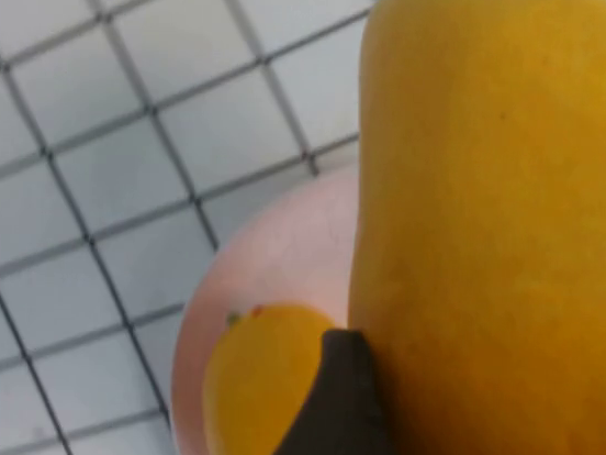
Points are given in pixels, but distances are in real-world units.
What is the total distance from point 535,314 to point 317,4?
7.39 inches

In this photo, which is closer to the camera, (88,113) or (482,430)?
(482,430)

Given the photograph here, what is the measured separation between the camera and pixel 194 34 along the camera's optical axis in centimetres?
25.3

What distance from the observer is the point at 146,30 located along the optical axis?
0.257 m

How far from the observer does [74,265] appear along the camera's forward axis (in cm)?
27.2

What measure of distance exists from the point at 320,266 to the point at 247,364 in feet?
0.178

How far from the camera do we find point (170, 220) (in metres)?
0.262

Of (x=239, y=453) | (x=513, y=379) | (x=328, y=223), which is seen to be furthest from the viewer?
(x=328, y=223)

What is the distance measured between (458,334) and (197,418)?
0.182 m

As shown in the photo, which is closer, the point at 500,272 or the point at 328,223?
the point at 500,272

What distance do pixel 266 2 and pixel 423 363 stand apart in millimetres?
188

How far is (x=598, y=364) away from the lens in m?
0.076

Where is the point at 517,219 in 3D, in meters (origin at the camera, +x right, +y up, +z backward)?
(0.028, 0.001, -0.086)

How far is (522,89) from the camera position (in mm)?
90

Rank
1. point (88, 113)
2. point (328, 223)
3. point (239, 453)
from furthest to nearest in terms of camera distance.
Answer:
1. point (88, 113)
2. point (328, 223)
3. point (239, 453)

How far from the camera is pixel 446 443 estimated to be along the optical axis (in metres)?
0.089

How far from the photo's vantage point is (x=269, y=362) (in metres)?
0.204

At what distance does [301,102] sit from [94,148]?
86 millimetres

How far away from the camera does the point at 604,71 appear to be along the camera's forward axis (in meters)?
0.085

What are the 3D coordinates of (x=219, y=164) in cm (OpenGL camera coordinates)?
(-3.2, 2.4, -25.6)

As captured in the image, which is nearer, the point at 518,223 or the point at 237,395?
the point at 518,223

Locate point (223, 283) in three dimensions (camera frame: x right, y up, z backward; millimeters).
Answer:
(-30, -21, -246)
